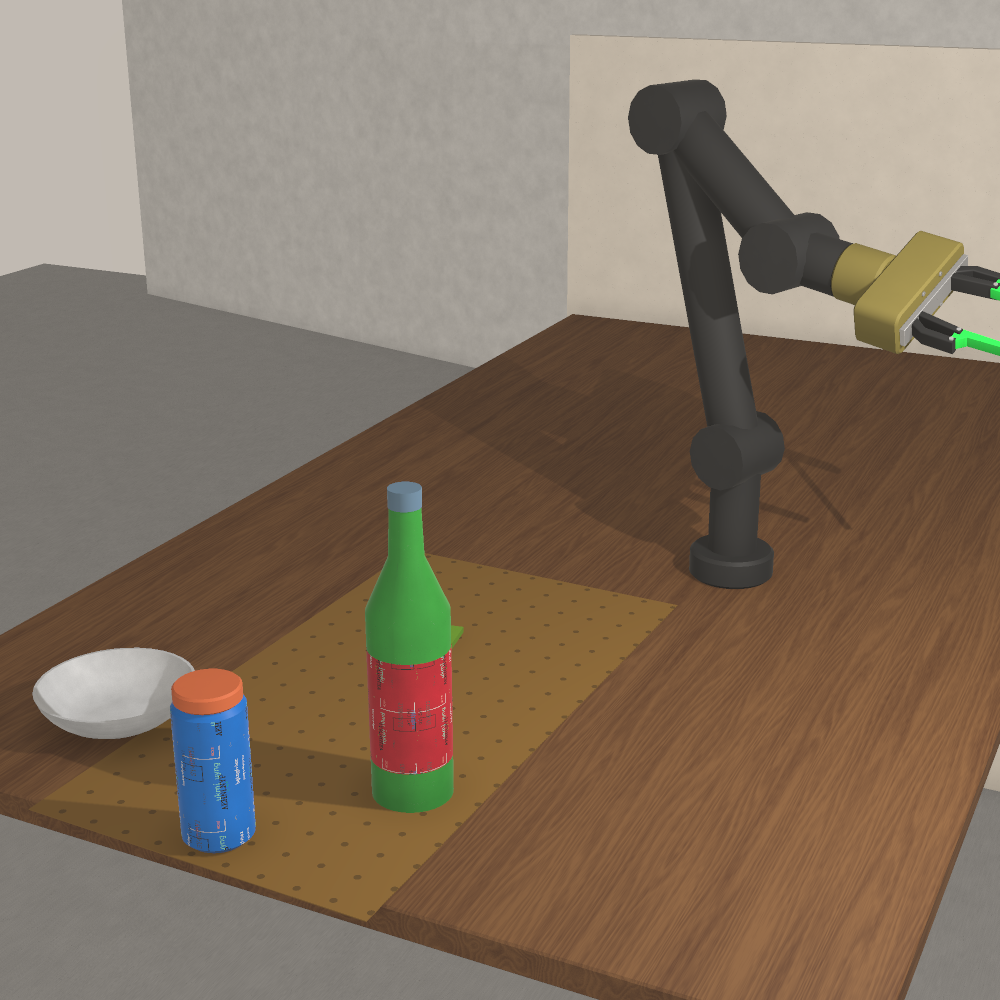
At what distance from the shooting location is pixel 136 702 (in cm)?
159.8

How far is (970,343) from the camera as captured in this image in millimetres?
1558

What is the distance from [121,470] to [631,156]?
7.831 feet

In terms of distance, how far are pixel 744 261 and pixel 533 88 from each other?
3.77 m

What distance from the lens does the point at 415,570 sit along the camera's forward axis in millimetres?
1346

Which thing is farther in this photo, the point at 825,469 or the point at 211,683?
the point at 825,469

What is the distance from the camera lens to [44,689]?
156.4 centimetres

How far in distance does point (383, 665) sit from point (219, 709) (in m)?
0.15

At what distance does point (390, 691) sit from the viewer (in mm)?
1368

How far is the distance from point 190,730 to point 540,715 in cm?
40.8

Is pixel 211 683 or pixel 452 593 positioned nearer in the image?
pixel 211 683

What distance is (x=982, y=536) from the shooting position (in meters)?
2.02

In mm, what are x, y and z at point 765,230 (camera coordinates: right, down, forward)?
(286, -290, 1672)

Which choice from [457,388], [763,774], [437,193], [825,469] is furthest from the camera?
[437,193]

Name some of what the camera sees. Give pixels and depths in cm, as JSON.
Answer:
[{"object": "bowl", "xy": [110, 691], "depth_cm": 161.1}, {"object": "jar", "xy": [212, 760], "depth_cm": 131.1}]

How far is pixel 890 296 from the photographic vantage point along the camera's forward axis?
158.8 centimetres

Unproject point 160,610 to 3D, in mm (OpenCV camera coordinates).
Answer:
(-397, 129, 1817)

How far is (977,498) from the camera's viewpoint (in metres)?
2.15
